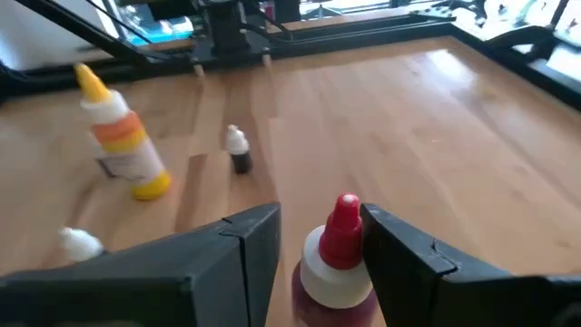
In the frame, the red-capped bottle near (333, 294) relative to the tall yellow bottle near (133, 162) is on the right.
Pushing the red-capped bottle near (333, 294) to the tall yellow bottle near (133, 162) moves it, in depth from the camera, farther
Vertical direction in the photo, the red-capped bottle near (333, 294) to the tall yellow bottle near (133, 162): up.
